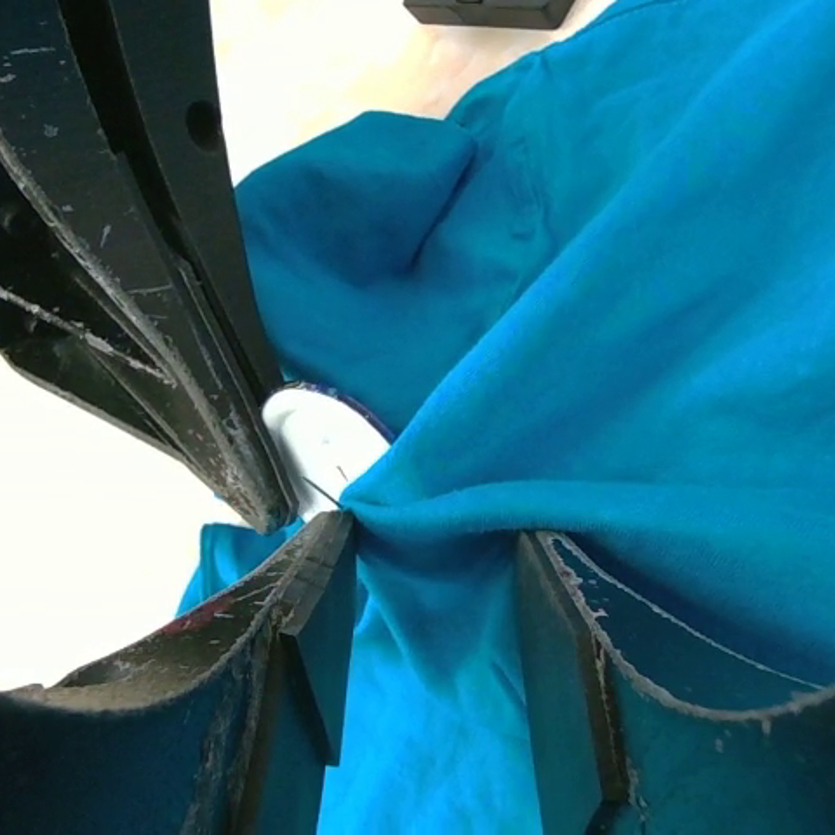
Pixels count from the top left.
Within 38 millimetres, is the end effector aimed at the T-shirt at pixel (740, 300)?
No
Camera distance of the T-shirt? In mm, please. Digits only.
151
